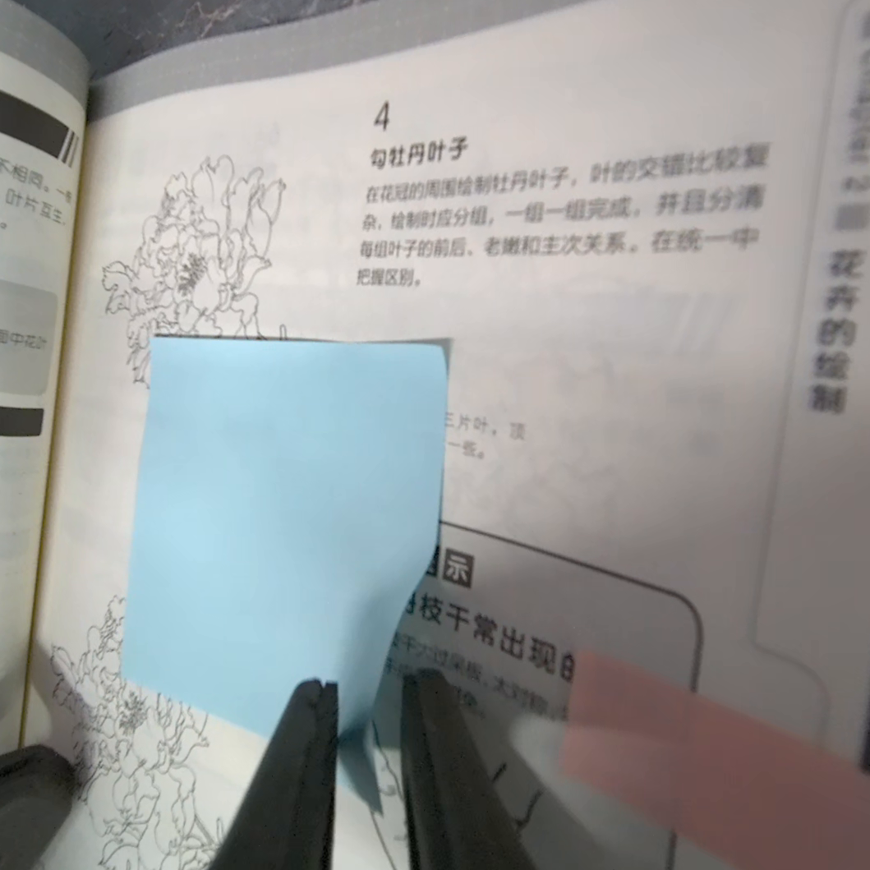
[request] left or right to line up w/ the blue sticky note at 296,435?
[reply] Left.
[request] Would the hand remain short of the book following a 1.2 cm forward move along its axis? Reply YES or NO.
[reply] YES.
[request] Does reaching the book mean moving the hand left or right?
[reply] Right.
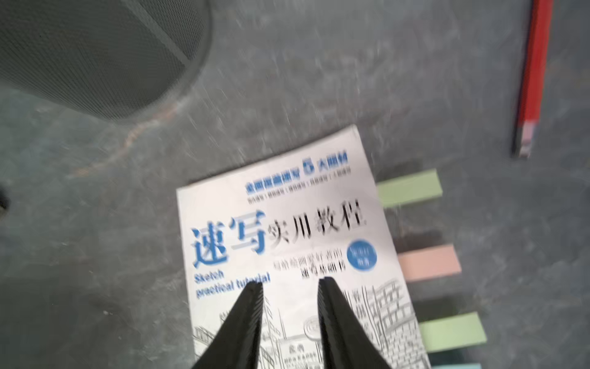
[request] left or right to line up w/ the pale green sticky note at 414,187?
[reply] Right.
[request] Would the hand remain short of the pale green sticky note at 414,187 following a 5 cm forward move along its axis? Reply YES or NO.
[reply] YES.
